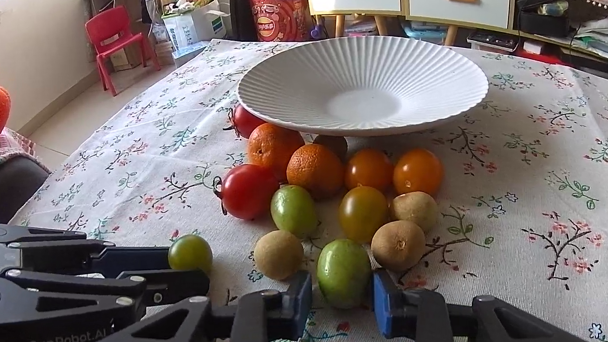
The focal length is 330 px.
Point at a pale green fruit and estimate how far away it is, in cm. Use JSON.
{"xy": [343, 272], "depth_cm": 14.8}
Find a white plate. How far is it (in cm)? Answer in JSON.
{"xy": [363, 90], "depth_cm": 30.2}
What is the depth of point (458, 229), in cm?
18.1
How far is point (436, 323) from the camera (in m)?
0.08
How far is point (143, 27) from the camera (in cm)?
152.7
